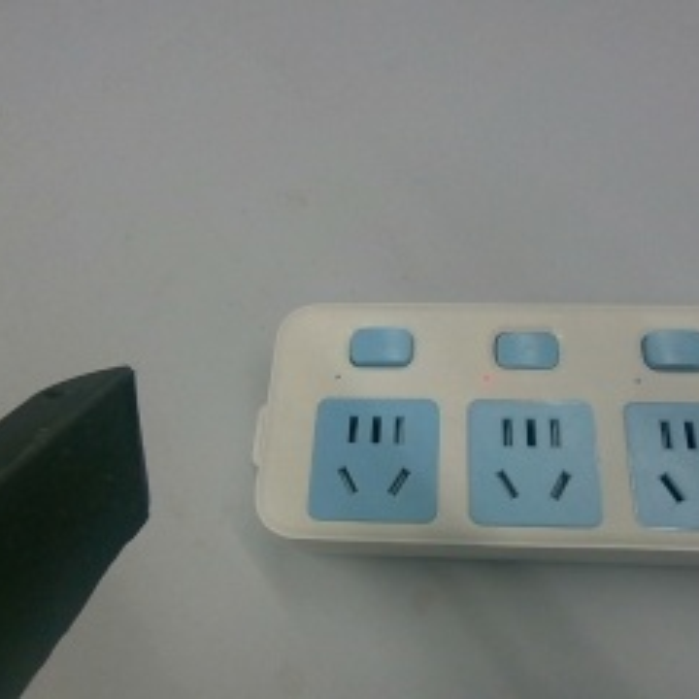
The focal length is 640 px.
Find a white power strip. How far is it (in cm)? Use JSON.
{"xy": [482, 429], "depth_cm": 17.2}
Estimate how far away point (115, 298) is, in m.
0.235
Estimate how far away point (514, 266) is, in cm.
22.9
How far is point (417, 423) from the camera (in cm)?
17.5
